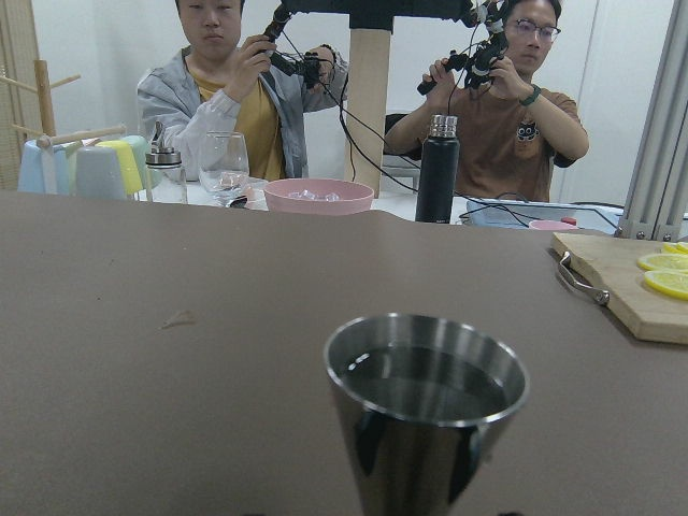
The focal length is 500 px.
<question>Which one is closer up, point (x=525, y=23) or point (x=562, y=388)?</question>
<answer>point (x=562, y=388)</answer>
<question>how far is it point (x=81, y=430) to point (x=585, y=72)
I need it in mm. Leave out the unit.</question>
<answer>2644</answer>
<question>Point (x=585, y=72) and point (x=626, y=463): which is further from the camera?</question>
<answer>point (x=585, y=72)</answer>
